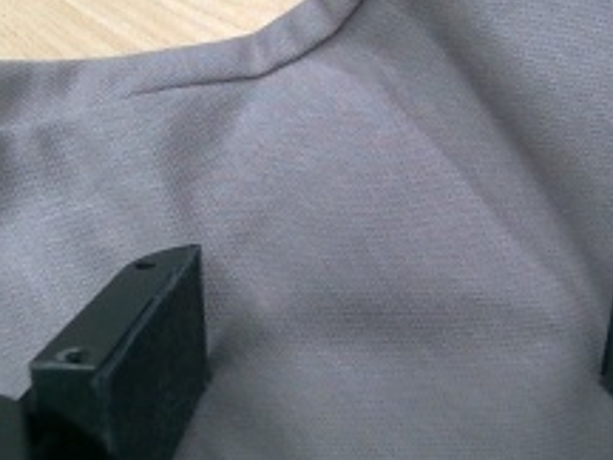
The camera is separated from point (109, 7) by 16 cm.
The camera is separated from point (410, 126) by 13 cm.
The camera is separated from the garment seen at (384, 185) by 12 cm.
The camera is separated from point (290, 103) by 13 cm.
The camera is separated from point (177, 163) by 12 cm.
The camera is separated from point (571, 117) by 12 cm.
